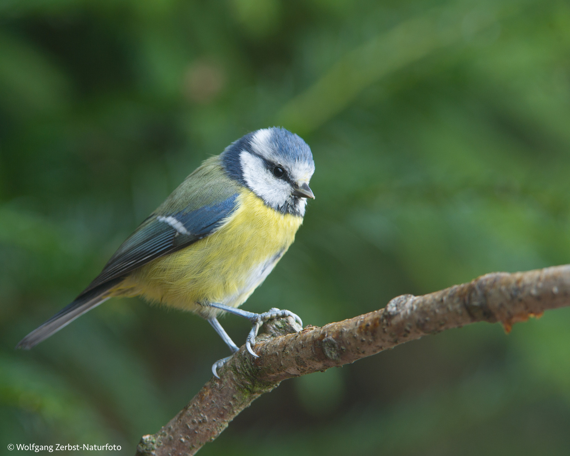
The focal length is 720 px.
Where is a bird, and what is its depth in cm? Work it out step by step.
Location: (210, 238)
Opposite edges: (23, 348), (310, 158)
Size in pixels = √((310 − 23)² + (348 − 158)²) = 344 px
True size ≈ 10.0 cm
Distance from the camera = focal length × true size ÷ size in pixels = 720 × 10.0 ÷ 344 = 20.9 cm
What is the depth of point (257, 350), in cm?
16.2
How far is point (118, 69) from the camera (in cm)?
23.9
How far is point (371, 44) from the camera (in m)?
0.227
